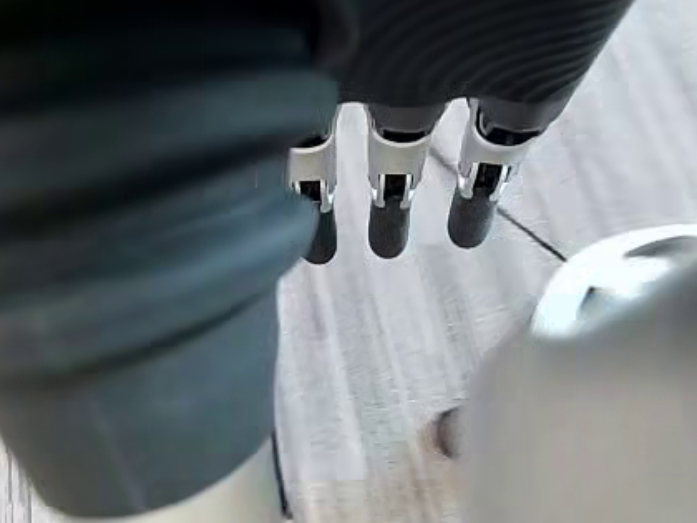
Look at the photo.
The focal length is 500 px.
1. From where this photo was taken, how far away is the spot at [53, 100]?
41 millimetres
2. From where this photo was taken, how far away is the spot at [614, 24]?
86 millimetres
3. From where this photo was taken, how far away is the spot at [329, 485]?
572 millimetres
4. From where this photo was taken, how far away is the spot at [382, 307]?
599 millimetres
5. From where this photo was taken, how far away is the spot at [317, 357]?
613 millimetres
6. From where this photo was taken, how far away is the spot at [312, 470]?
582 millimetres
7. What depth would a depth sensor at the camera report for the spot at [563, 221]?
553 millimetres
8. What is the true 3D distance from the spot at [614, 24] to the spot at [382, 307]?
522 millimetres
